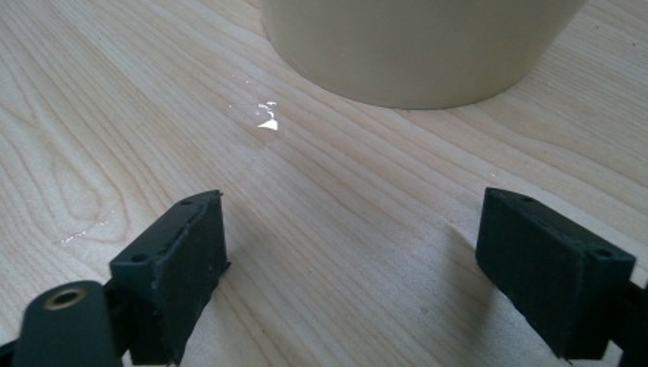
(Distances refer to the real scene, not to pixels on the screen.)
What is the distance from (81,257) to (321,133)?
0.09m

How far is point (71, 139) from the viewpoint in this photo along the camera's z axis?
0.12 meters

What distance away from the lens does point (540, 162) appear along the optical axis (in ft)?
0.39

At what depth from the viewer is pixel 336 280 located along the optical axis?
0.10 metres

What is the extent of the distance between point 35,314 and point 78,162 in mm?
85

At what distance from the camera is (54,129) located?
0.12 metres

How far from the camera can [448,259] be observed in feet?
0.34

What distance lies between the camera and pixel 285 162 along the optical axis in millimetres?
119

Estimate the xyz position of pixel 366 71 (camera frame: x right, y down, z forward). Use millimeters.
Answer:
(15, -40, 118)

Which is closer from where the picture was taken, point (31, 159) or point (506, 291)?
point (506, 291)

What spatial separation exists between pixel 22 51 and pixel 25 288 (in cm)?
11.1

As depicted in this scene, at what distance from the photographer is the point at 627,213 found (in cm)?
11.1

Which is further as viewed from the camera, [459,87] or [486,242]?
[459,87]

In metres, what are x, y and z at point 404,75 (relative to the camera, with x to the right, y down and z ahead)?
(0.028, -0.038, 0.116)

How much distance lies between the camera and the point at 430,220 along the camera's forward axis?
0.357 feet

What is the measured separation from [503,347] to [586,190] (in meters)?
0.07

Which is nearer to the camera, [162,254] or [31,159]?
[162,254]

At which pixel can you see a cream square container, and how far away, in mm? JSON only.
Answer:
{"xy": [413, 46], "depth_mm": 104}
